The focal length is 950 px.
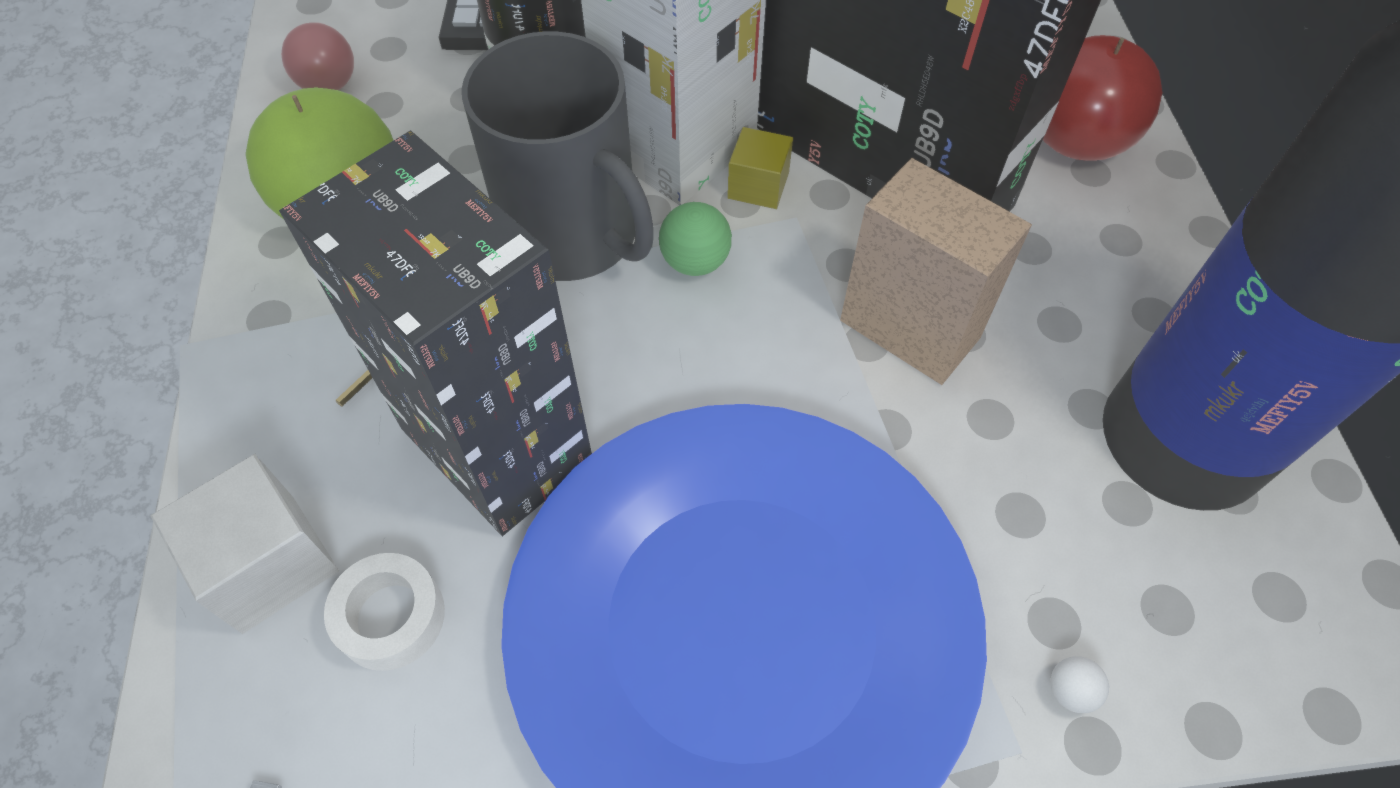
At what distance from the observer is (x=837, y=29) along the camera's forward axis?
0.52m

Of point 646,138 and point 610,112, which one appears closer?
point 610,112

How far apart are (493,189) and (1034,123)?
29.4cm

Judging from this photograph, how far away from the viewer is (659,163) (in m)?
0.58

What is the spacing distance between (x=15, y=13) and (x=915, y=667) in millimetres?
2228

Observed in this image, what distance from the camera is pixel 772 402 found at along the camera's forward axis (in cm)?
52.2

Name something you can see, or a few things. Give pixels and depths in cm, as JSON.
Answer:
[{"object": "block", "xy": [759, 167], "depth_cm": 57.0}]

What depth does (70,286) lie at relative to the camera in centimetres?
153.0

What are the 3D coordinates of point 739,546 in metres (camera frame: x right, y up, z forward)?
(0.020, -0.076, 0.474)

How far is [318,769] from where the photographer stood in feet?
1.39

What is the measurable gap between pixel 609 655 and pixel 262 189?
329 millimetres

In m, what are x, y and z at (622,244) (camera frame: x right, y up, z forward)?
(-0.044, 0.085, 0.539)

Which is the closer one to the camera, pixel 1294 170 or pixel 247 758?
pixel 1294 170

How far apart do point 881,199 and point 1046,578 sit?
205mm

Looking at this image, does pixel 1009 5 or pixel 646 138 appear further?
pixel 646 138

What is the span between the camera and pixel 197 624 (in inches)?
18.03

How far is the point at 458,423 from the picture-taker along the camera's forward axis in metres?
0.38

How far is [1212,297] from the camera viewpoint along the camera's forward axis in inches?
15.96
